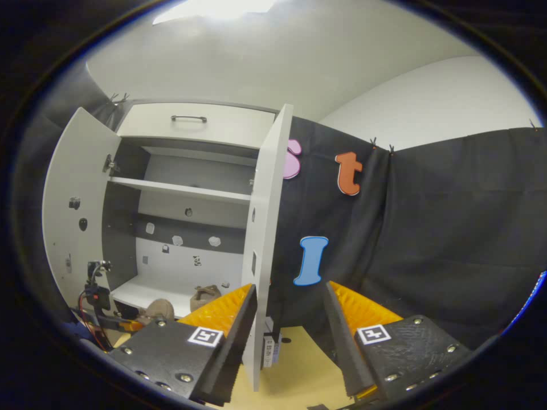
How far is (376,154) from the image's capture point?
3.332ft

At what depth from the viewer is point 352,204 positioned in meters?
0.914

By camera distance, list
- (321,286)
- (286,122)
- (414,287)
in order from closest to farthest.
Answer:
(286,122) < (414,287) < (321,286)

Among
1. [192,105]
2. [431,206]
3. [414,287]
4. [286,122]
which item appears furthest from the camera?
[431,206]

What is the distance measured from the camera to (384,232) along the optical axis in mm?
854

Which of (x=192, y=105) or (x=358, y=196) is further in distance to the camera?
(x=358, y=196)

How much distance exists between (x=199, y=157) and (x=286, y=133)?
22.38 inches

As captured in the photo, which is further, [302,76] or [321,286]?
[302,76]

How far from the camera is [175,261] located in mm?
666

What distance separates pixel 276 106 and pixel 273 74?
0.643 metres

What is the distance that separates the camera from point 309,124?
96.6 cm

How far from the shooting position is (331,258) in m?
0.870

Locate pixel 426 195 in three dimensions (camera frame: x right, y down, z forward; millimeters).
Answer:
(771, -64, 687)

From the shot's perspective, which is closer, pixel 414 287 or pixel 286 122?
pixel 286 122

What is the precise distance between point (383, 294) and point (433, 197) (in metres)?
0.604

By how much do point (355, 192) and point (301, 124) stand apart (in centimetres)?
53.1

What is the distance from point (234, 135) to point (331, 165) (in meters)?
0.602

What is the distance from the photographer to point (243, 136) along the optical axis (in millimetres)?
496

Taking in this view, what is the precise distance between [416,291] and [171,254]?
108.2 cm

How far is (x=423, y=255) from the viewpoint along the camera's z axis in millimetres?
587

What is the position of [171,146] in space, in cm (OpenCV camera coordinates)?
(-34.0, -21.9, 50.5)

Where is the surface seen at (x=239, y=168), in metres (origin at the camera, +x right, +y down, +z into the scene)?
(-0.150, -0.179, 0.777)

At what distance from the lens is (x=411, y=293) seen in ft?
1.799
